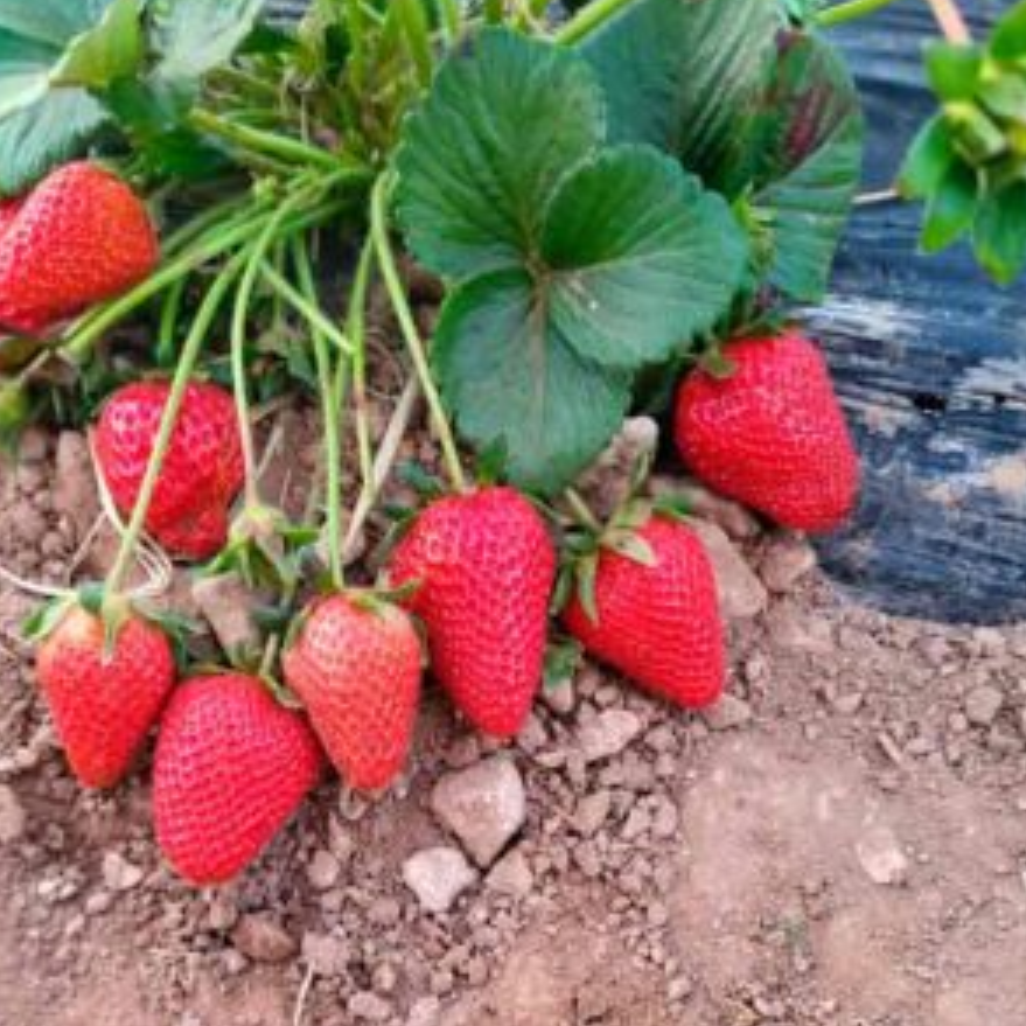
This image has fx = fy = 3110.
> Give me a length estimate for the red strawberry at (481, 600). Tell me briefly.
I'd guess 4.6 cm.
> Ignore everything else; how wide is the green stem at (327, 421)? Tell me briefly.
I'd put it at 0.3 cm.
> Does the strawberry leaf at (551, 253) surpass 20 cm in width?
nope
